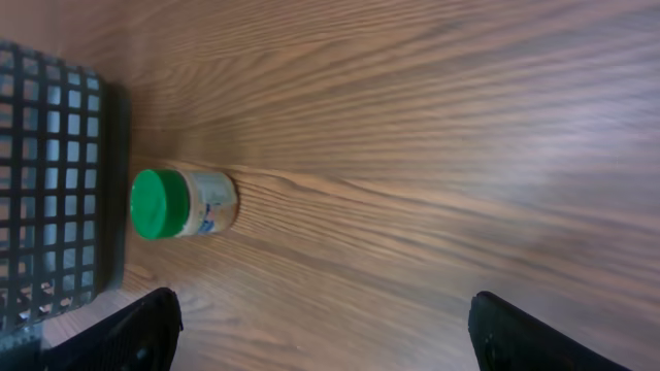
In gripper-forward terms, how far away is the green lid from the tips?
19.6 centimeters
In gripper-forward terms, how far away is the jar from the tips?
20.0 centimeters
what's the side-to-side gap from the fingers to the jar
Left: 13.3 centimeters
